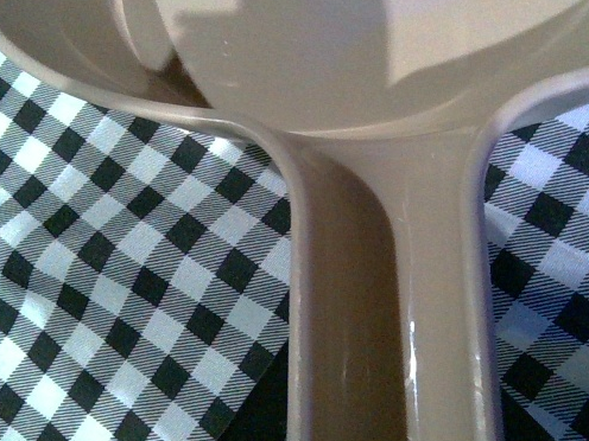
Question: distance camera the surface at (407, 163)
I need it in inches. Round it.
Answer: Approximately 3 inches.

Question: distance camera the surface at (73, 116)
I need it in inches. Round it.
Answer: Approximately 7 inches.

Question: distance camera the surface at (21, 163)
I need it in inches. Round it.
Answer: Approximately 7 inches.

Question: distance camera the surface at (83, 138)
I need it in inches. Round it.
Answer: Approximately 7 inches.

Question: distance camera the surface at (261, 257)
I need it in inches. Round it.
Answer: Approximately 6 inches.

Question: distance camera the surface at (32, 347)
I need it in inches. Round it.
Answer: Approximately 6 inches.

